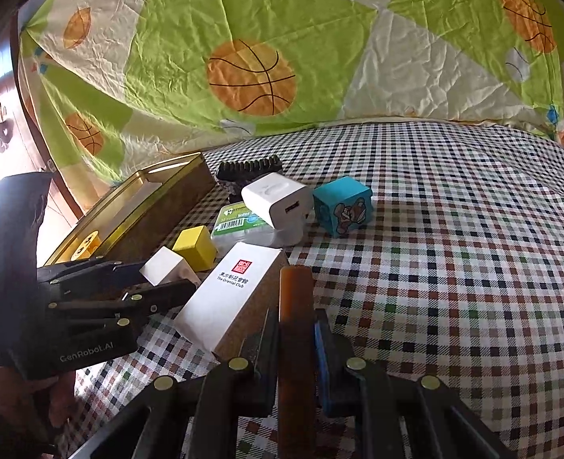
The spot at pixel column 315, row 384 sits 9 centimeters from the camera.
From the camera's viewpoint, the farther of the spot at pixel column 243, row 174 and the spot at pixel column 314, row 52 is the spot at pixel column 314, row 52.
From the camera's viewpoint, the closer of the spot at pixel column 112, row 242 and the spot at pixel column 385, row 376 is the spot at pixel column 385, row 376.
